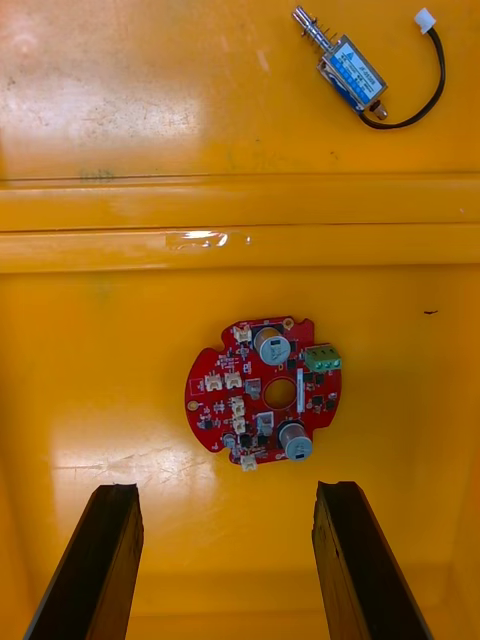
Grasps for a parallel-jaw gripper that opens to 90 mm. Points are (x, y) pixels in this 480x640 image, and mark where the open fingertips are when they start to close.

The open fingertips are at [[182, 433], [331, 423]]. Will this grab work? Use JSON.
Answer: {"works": true}

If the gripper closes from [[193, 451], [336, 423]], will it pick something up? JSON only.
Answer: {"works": true}

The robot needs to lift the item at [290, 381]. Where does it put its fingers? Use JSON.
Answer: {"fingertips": [[175, 415], [314, 432]]}

